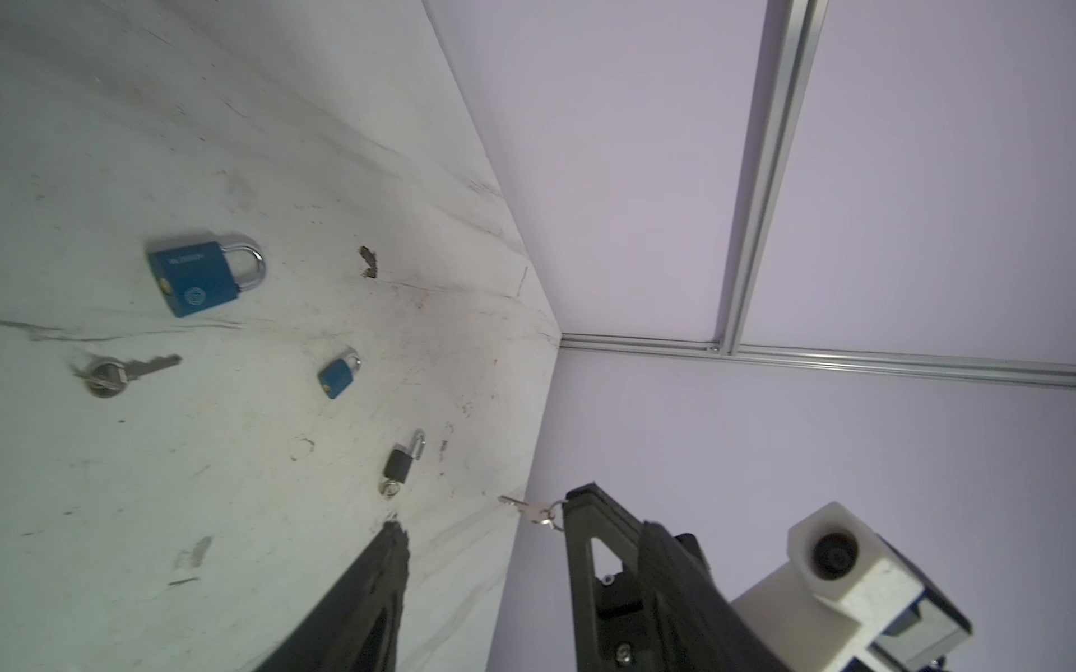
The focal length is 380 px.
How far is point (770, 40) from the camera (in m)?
0.394
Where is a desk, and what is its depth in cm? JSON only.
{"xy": [233, 116], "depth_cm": 26.2}
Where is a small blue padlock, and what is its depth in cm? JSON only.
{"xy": [337, 376], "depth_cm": 33.9}
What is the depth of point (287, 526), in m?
0.313
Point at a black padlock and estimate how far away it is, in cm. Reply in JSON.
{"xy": [402, 463], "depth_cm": 42.2}
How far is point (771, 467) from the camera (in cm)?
74.0
